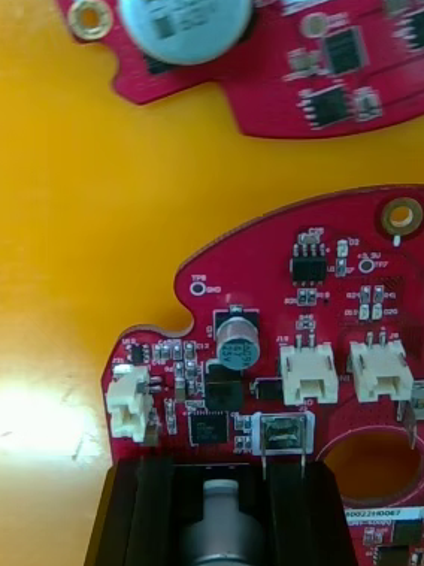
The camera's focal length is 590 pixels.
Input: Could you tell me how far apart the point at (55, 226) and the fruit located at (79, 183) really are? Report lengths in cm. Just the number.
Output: Can't see any fruit
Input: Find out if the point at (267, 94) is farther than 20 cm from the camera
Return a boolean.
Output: False
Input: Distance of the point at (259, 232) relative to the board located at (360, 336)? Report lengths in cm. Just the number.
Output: 2.5
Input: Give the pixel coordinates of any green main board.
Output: No green main board in this image
